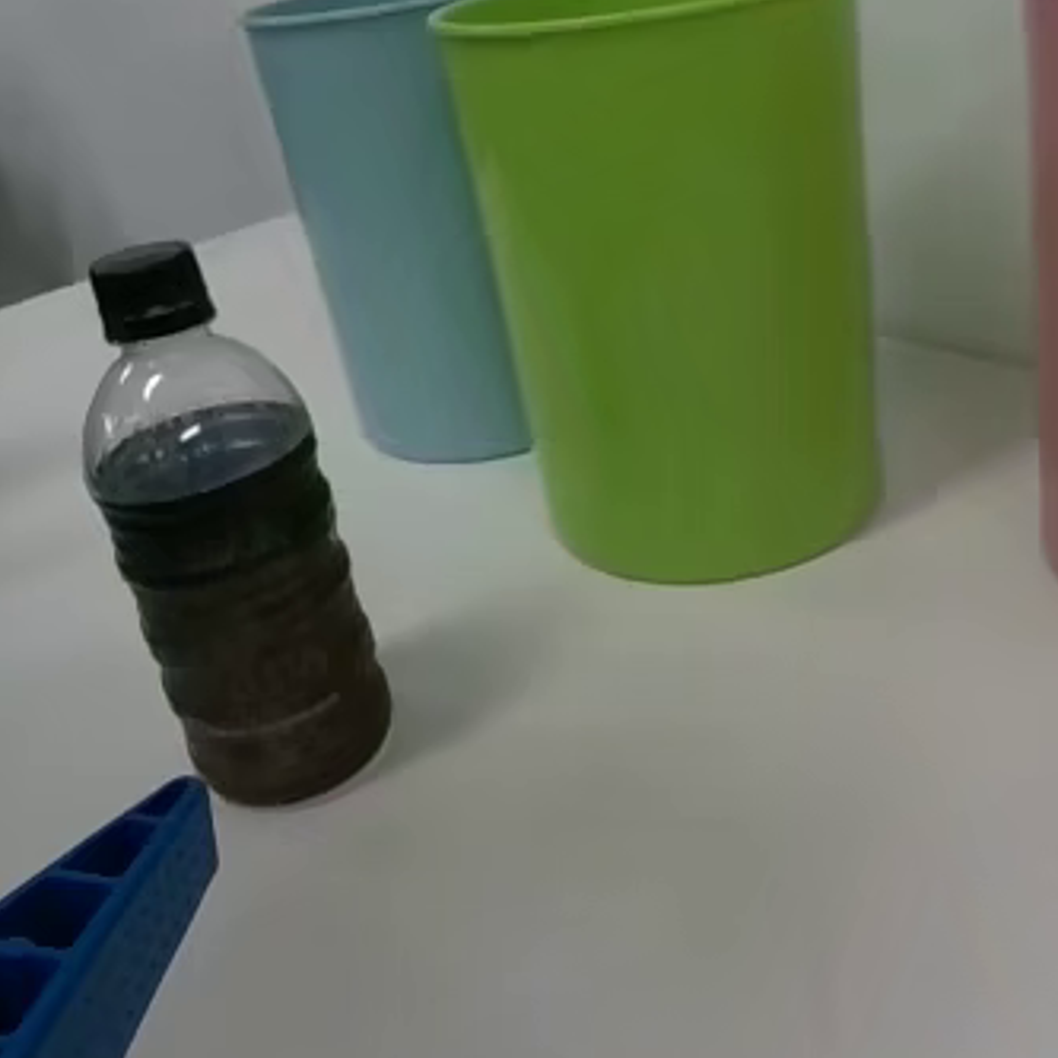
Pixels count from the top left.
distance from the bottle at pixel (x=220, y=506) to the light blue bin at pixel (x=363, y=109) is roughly 25.3cm
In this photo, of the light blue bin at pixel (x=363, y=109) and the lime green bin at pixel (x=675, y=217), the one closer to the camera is the lime green bin.
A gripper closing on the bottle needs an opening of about 6.4cm.
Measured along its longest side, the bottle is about 18.3cm.
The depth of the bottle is 36.5cm.
